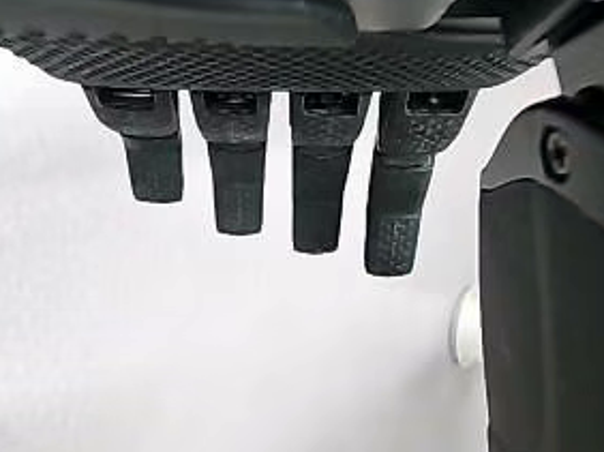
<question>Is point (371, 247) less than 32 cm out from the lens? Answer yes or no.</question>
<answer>yes</answer>
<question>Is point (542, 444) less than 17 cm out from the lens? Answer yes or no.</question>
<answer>yes</answer>
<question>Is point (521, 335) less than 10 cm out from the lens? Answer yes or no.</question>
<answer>yes</answer>
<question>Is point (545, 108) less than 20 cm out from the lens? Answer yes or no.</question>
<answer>yes</answer>
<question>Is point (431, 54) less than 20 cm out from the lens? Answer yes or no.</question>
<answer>yes</answer>
